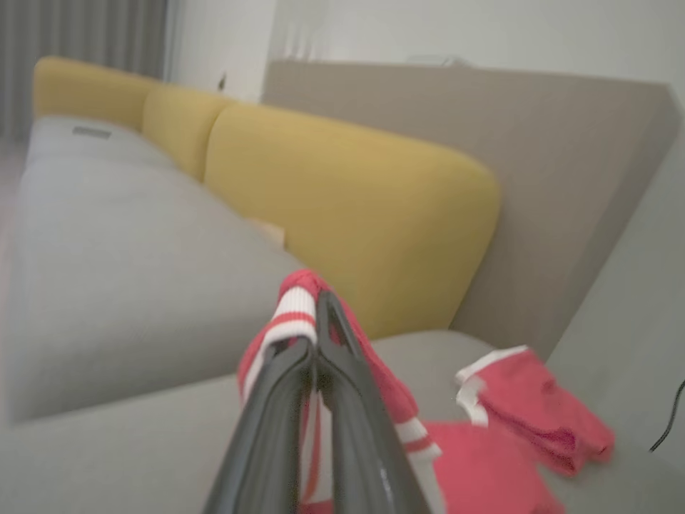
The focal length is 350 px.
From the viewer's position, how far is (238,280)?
2.086 feet

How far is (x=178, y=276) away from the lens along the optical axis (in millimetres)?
577

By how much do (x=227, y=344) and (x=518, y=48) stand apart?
1194 millimetres

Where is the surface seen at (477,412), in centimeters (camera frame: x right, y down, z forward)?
(16.5, 19.3, 43.4)

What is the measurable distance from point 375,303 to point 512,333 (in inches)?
14.06

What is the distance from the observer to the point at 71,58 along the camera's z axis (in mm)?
2597

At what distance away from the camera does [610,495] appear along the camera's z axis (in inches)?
14.81

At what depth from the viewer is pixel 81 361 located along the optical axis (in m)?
0.408

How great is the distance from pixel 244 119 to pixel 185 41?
1963 millimetres

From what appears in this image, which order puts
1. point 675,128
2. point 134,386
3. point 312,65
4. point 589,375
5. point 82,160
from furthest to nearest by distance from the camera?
1. point 312,65
2. point 82,160
3. point 589,375
4. point 675,128
5. point 134,386

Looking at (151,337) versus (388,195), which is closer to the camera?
(151,337)

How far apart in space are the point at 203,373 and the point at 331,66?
1.221 meters

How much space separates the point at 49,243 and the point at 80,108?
211.6cm

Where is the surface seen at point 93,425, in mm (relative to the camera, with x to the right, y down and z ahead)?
(-227, 153, 286)

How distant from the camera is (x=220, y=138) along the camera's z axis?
135.1 centimetres

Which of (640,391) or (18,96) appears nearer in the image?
(640,391)

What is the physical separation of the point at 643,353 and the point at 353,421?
3.630 feet

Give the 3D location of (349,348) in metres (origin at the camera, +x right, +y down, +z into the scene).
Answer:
(0.002, 0.022, 0.083)

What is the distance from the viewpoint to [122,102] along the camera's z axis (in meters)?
2.184

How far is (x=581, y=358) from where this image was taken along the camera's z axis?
0.969 metres

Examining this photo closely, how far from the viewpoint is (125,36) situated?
2.783 meters

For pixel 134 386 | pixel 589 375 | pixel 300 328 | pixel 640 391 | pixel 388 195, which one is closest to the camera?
pixel 300 328

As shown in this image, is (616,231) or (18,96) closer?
(616,231)
